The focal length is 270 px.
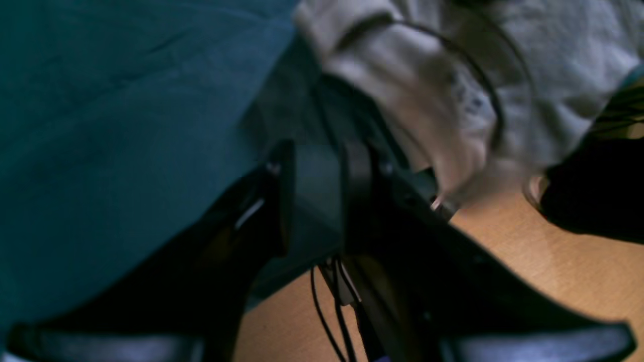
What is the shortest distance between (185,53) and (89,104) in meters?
0.08

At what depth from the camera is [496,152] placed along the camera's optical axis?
0.19 metres

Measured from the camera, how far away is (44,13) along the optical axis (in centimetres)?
19.7

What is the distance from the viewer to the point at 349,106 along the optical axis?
205 millimetres

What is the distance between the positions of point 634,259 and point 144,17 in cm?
172.0

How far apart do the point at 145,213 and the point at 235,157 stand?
76 mm

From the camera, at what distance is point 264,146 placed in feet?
0.66

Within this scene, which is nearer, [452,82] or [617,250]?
[452,82]

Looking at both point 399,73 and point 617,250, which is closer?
point 399,73

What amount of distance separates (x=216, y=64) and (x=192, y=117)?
0.142 ft

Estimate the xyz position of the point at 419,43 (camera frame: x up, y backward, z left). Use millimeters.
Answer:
(98, -191, -65)

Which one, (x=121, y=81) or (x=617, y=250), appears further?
(x=617, y=250)

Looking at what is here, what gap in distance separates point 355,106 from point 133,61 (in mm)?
167

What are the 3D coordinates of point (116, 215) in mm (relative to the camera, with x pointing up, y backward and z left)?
(-23, -195, 151)

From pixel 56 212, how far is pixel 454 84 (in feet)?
0.98

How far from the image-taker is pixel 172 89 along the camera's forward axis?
19.9 centimetres

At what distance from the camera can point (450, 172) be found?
19.1 centimetres

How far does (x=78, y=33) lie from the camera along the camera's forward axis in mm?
197

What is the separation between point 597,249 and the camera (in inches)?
42.41

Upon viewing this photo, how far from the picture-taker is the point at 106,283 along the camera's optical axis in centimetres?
19.3

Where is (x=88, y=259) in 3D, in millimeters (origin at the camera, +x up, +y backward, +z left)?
(-54, -193, 171)
